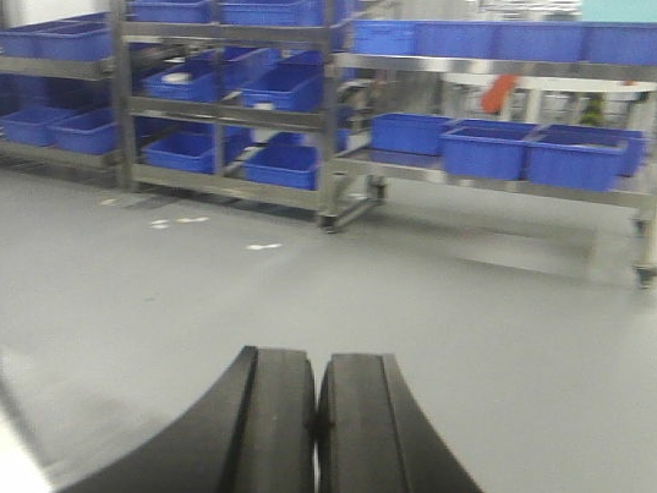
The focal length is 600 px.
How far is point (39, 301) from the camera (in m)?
2.28
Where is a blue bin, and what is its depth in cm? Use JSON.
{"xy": [406, 133], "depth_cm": 303.1}
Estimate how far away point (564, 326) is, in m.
2.13
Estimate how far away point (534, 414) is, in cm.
166.4
